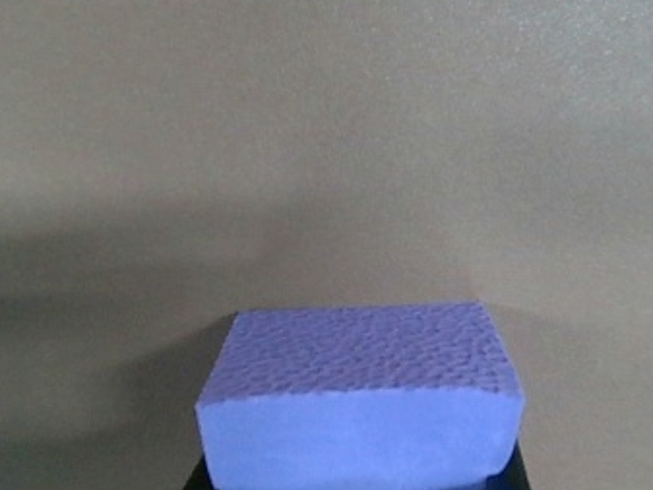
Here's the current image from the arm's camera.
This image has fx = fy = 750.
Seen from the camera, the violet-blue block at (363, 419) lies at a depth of 13.0 cm.
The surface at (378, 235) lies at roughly 18.3 cm from the camera.
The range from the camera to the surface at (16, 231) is 18.9 cm.
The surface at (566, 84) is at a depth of 17.6 cm.
